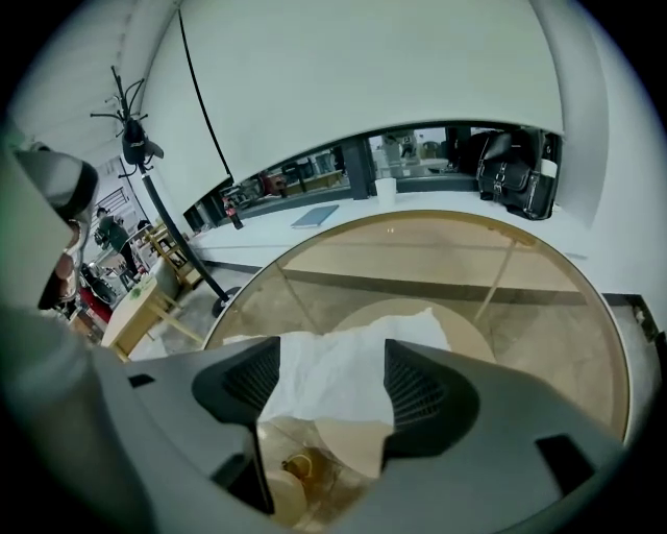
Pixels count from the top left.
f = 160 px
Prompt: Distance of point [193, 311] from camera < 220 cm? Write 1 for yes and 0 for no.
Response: 1

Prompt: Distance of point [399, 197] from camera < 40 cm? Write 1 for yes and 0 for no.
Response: 0

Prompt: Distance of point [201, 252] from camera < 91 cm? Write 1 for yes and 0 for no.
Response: 0

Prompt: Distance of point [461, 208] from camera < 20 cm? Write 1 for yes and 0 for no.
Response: 0

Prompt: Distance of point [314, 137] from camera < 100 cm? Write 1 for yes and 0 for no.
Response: 1

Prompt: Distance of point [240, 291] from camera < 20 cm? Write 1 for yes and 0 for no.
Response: 0

